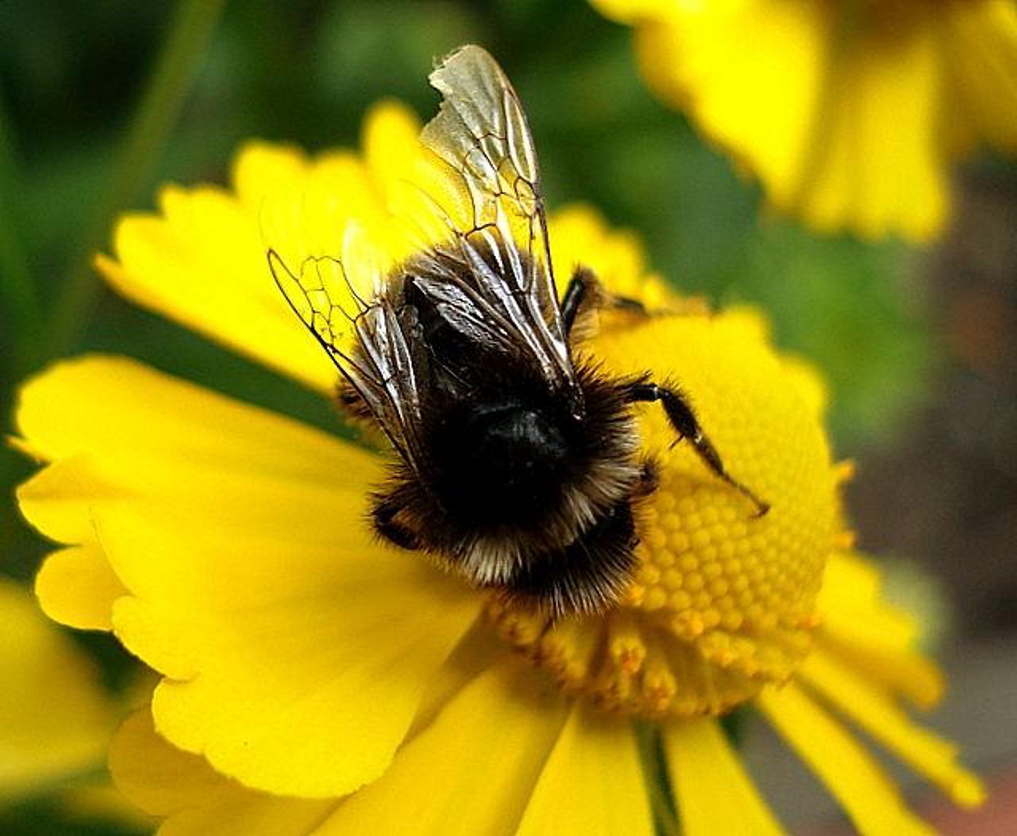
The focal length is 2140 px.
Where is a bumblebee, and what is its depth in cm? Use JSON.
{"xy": [493, 375], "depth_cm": 7.2}
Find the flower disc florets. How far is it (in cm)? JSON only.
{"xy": [706, 534], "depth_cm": 7.9}
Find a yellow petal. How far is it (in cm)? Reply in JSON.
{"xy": [282, 644], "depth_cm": 7.5}
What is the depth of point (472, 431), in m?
0.070
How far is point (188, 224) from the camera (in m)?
0.086
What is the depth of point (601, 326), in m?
0.083
